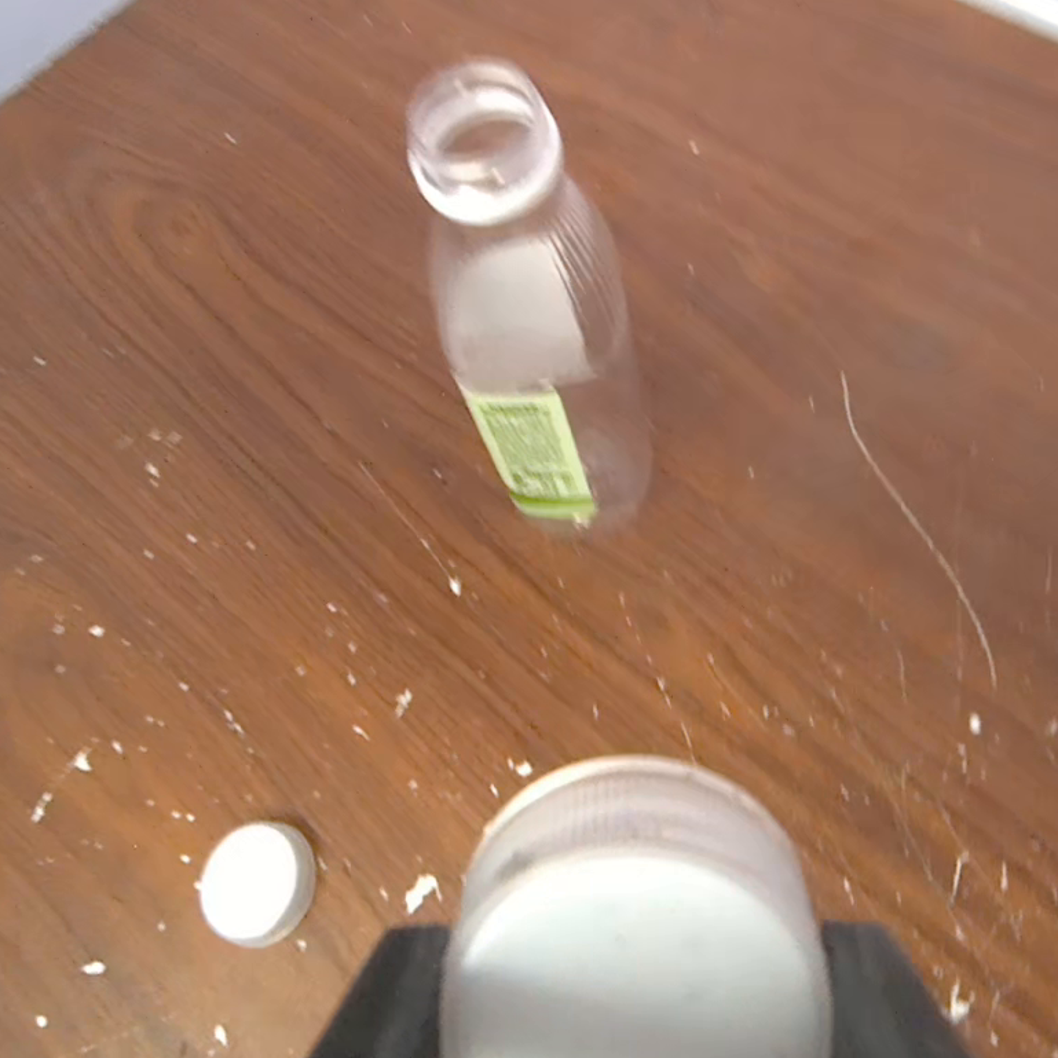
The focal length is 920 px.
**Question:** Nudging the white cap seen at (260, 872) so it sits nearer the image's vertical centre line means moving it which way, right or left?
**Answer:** right

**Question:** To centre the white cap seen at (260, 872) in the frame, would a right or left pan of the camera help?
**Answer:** left

